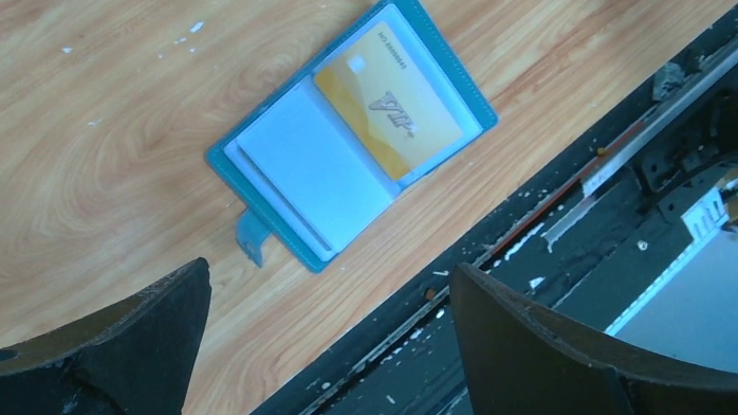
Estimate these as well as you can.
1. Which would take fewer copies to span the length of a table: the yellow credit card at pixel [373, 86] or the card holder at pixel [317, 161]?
The card holder.
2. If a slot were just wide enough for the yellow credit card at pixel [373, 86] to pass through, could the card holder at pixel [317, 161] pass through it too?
No.
